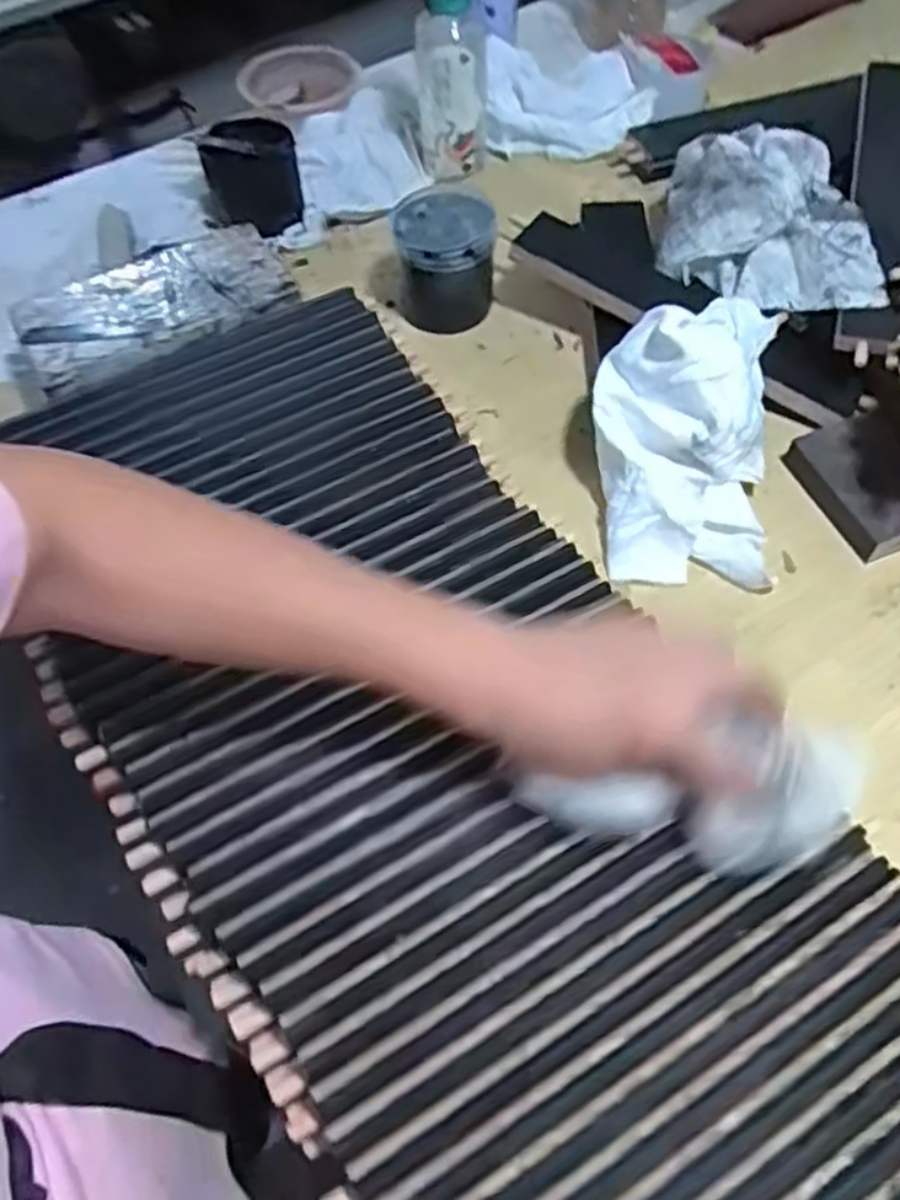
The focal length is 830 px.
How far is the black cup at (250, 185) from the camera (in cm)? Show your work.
Endpoints: (265, 118), (265, 238)
Actual size ≈ 11.3 cm
Size in the image = 238 - 118 = 120 px
Depth = focal length × actual size / size in the image = 830 × 11.3 / 120 = 78.2 cm
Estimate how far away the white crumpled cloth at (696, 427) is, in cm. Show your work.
Endpoints: (679, 306), (672, 585)
Actual size ≈ 18.6 cm
Size in the image = √((679 - 672)² + (585 - 306)²) = 279 px
Depth = focal length × actual size / size in the image = 830 × 18.6 / 279 = 55.3 cm
